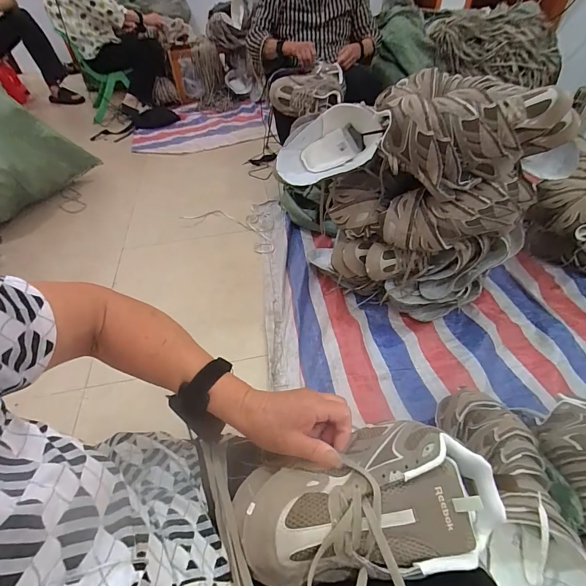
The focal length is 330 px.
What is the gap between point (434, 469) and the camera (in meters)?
0.312

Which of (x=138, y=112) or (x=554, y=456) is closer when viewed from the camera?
(x=554, y=456)

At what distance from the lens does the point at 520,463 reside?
0.586 m

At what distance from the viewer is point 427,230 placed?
795 millimetres

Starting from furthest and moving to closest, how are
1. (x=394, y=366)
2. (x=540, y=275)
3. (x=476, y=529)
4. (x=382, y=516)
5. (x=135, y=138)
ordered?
(x=135, y=138) > (x=540, y=275) > (x=394, y=366) > (x=476, y=529) > (x=382, y=516)

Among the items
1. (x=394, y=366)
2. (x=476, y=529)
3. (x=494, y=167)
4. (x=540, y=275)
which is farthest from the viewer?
(x=540, y=275)

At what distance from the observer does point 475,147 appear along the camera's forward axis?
27.16 inches

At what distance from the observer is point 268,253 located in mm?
1263

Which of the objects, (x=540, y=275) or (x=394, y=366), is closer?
(x=394, y=366)

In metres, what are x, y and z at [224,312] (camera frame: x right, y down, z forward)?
(-0.225, 0.065, 1.103)

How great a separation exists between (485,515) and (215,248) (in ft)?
3.815

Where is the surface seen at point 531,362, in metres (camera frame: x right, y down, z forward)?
(0.632, 0.183, 0.885)

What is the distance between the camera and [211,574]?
0.954 ft

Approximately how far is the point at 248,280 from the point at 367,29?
119.2 centimetres

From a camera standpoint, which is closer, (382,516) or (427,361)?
(382,516)

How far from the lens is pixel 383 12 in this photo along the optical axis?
158.9 cm

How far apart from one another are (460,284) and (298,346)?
475 mm

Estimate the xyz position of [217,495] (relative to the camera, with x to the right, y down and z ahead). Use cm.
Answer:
(-7.8, 20.9, 34.4)

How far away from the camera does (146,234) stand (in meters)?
1.429

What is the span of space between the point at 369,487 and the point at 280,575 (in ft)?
0.355

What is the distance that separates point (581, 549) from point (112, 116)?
9.395ft

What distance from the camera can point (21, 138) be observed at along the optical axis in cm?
127.5

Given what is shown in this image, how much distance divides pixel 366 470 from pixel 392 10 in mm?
1888
